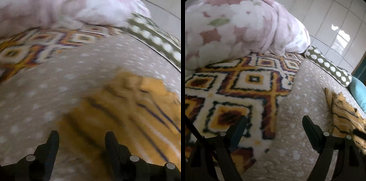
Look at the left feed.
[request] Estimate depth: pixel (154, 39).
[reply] 442mm
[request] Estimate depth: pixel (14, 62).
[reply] 241mm
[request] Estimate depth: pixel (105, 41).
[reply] 405mm
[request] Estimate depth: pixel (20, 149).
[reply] 129mm
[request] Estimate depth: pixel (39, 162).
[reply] 66mm
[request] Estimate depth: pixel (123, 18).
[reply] 510mm
